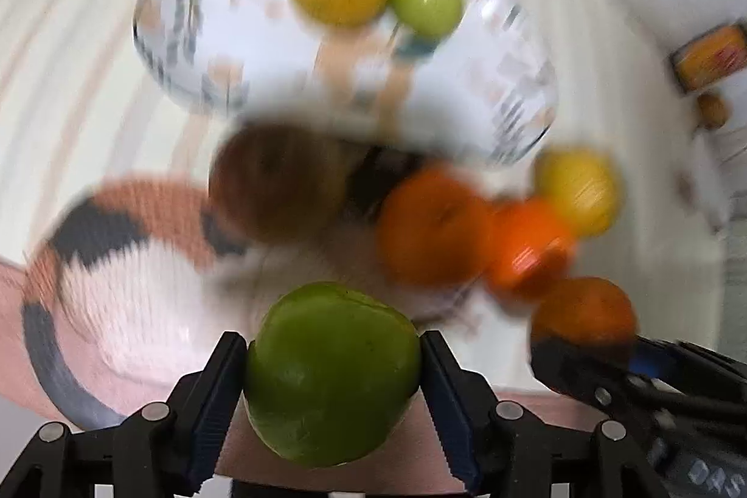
**If the arm drove the camera straight at either of the brown fruit at (277, 180) or the green apple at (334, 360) at the same speed, which would leave more time to stop before impact?**
the brown fruit

**When handing tools across in bottom-to-top image order, which of the brown fruit at (277, 180) or the green apple passes over first?**
the green apple

**If the brown fruit at (277, 180) and the green apple swapped places, would the brown fruit at (277, 180) end up closer to the camera than it is now?**
yes

